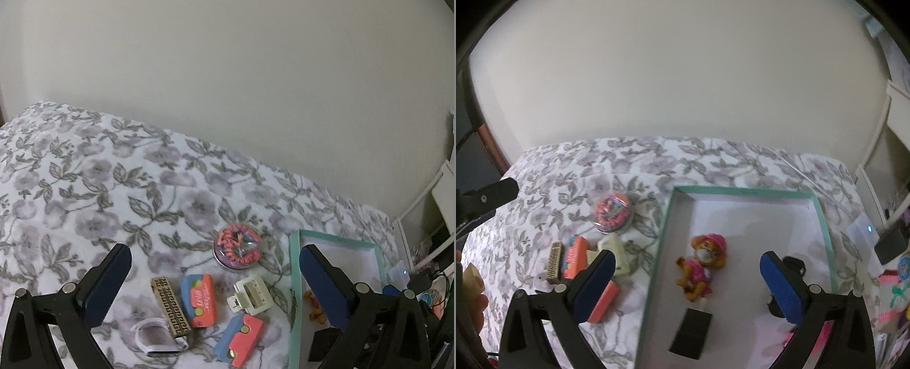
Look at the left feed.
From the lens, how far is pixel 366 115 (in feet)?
1.170

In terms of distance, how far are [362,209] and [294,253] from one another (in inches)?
12.67

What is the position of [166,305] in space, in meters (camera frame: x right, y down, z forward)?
(-0.067, 0.139, 0.191)

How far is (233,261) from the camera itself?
0.847ft

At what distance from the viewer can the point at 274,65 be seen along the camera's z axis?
348 millimetres

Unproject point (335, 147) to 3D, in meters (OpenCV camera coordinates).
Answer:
(0.261, -0.090, 0.420)

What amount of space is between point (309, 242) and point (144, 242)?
281mm

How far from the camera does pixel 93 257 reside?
21.7 centimetres

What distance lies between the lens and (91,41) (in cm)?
34.0

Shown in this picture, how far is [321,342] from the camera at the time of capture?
0.190 meters

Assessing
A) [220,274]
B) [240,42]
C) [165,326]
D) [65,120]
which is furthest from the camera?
[65,120]

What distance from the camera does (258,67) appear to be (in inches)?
14.04

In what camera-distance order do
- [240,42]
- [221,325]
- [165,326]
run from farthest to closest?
[240,42]
[221,325]
[165,326]

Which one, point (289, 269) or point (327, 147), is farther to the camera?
point (327, 147)

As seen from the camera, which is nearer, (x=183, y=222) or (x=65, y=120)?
(x=183, y=222)

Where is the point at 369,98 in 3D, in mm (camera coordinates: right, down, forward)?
(323, -193, 331)

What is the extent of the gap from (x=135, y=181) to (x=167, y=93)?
228mm

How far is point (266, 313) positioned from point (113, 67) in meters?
0.615

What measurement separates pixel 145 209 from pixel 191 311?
0.566 ft

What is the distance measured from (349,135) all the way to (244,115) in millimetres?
253

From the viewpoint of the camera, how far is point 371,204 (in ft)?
1.600

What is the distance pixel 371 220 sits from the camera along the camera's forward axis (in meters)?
0.441
